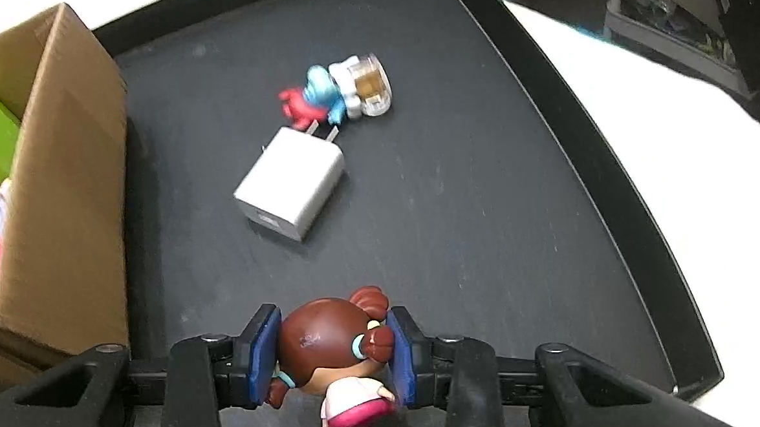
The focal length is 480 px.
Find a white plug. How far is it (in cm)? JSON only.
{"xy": [289, 183], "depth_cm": 23.2}
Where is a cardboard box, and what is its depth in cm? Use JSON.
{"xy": [70, 244], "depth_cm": 18.0}
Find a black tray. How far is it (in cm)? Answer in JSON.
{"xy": [483, 201], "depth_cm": 23.2}
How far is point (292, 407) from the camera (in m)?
0.192
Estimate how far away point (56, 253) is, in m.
0.169
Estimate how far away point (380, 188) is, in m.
0.245
